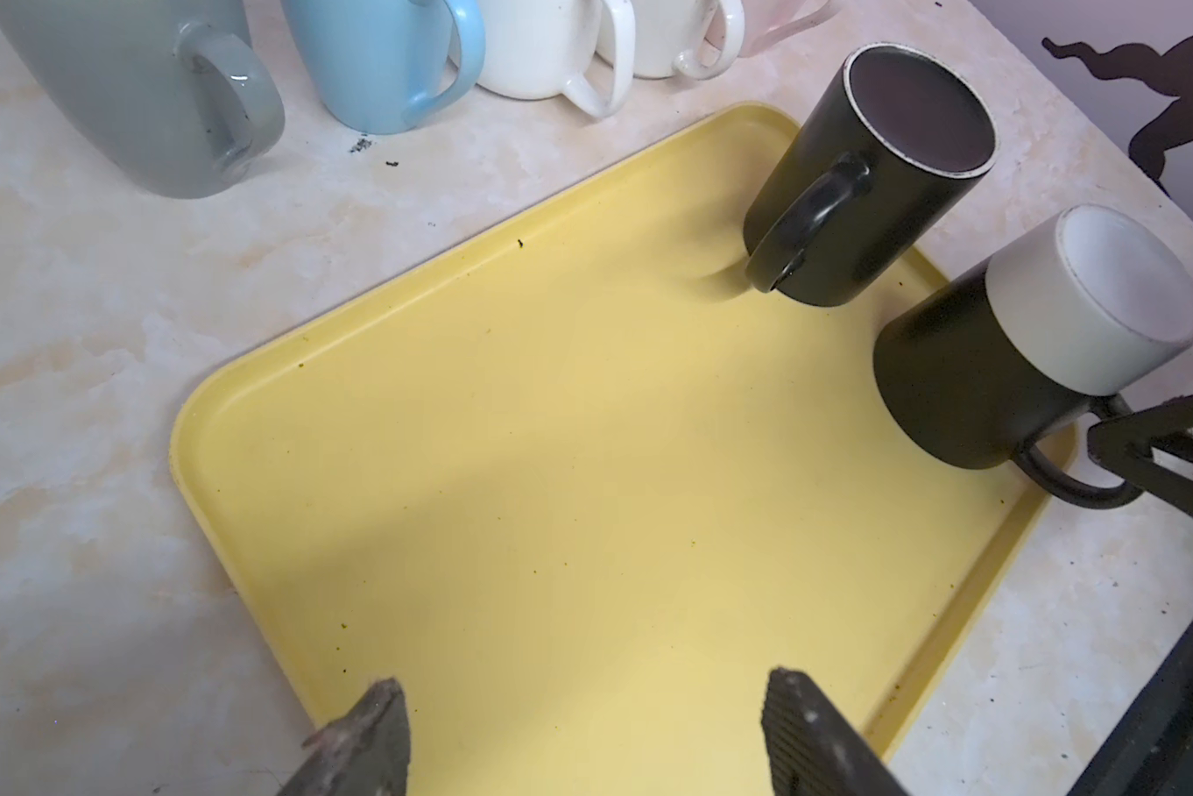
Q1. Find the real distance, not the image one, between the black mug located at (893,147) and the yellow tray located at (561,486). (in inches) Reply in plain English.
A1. Going straight from the black mug located at (893,147) to the yellow tray located at (561,486) covers 7.7 inches.

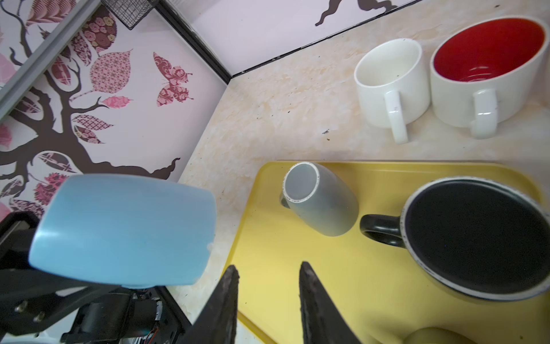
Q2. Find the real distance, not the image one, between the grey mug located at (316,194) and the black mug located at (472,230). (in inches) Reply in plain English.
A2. Going straight from the grey mug located at (316,194) to the black mug located at (472,230) covers 4.9 inches.

